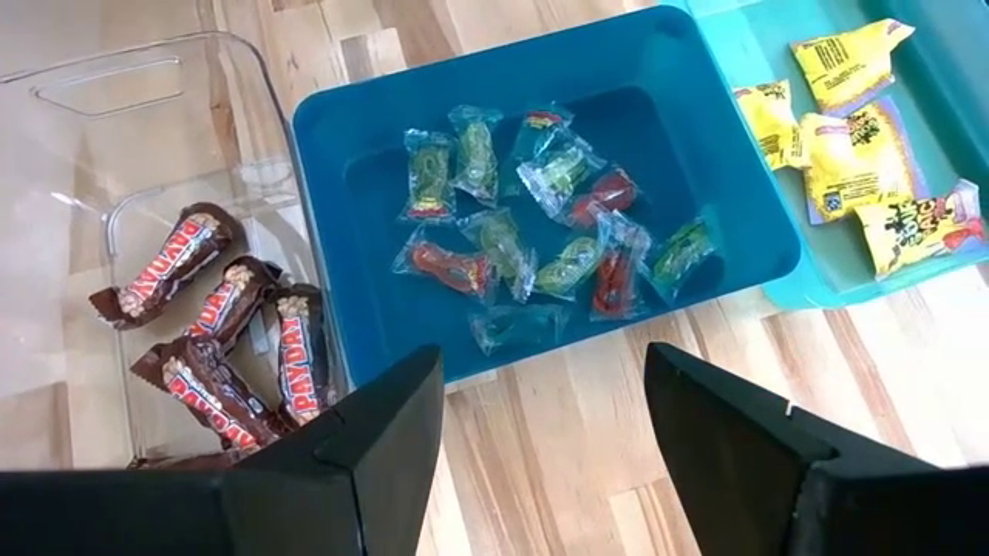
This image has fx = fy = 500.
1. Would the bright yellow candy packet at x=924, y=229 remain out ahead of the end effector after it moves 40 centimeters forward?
nope
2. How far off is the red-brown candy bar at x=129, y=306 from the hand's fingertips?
30.7 centimeters
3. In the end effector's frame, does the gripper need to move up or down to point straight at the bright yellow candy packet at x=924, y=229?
down
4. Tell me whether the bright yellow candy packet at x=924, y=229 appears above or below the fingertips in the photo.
above
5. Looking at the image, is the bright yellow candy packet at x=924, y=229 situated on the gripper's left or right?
right
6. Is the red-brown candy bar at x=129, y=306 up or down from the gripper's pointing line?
down
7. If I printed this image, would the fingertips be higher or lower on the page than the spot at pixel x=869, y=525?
higher
